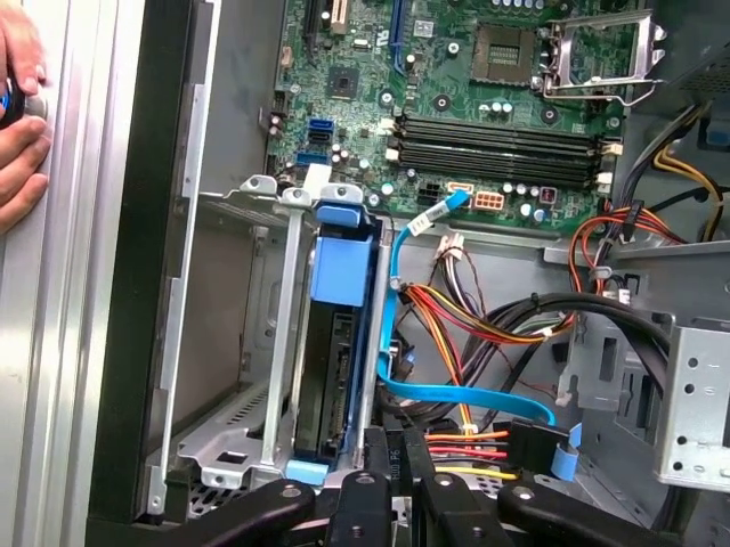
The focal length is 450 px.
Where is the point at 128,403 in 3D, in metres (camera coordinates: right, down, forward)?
(-0.090, 0.048, 0.171)

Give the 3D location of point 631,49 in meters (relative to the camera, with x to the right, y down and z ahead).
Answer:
(0.178, -0.154, 0.298)

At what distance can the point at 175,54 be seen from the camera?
0.17 metres

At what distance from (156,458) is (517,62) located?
31.9 cm

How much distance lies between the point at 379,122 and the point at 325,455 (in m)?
0.23

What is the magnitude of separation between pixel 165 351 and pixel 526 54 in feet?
0.97

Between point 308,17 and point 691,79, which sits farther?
point 308,17

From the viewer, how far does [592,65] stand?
30.6cm

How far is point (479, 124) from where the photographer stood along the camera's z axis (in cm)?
30.8

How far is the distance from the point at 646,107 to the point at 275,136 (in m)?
0.26

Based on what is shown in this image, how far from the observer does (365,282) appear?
183mm

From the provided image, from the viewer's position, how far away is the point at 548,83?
30.6 centimetres

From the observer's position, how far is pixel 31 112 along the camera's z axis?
0.34m

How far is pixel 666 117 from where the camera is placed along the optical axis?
1.023 ft

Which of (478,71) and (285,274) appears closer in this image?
(285,274)

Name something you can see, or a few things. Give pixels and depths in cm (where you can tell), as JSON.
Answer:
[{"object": "disk", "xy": [337, 341], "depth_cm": 18.6}, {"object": "blue data cable", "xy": [456, 399]}]

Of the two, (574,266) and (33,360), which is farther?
(33,360)

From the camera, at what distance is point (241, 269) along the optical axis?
0.31m
